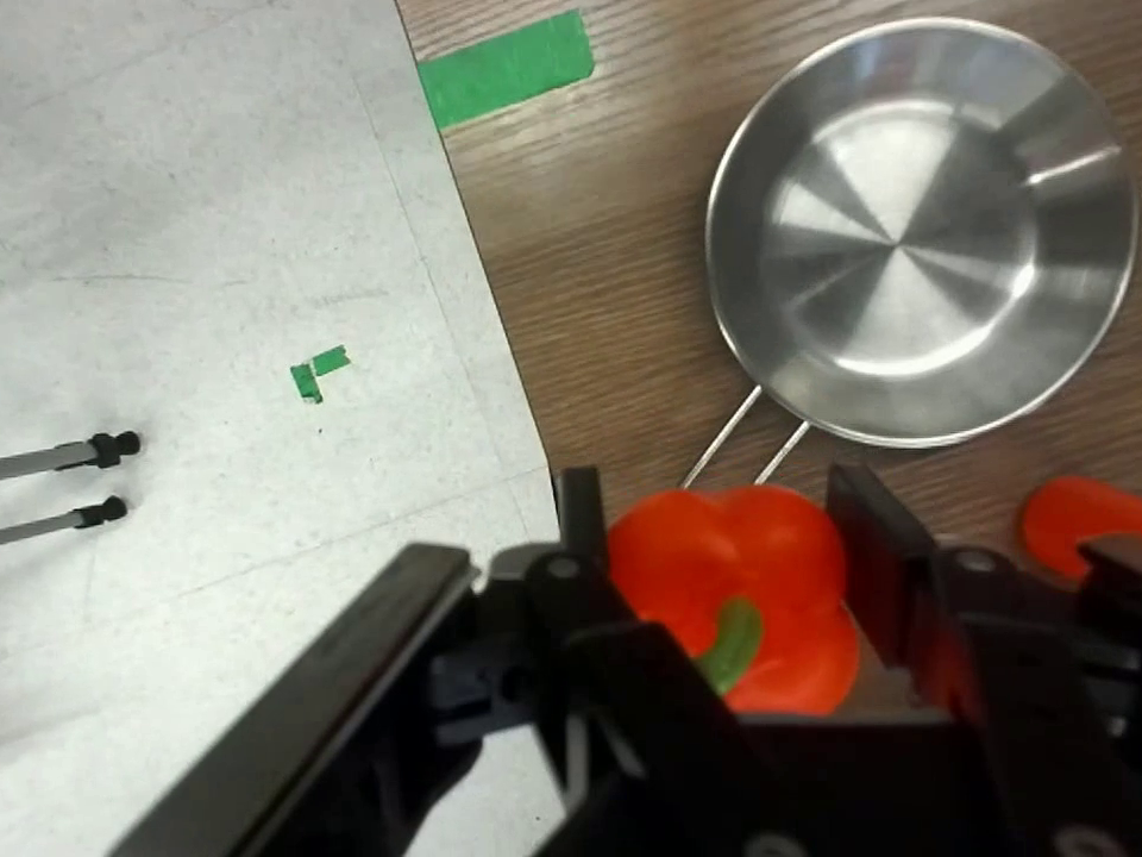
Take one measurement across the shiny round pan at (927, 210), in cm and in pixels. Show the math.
Actual span ≈ 13.8 cm
Opposite edges: (716, 314), (1122, 151)
Apparent span = √((1122 - 716)² + (314 - 151)²) = 437 px
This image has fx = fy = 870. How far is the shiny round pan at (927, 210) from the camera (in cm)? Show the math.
Distance = focal length × actual span / apparent span = 870 × 13.8 / 437 = 27.5 cm
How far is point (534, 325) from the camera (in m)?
0.322
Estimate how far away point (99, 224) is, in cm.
101.0
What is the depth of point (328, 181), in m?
0.990
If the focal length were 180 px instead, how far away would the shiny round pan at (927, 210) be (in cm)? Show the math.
Distance = focal length × actual span / apparent span = 180 × 13.8 / 437 = 5.7 cm
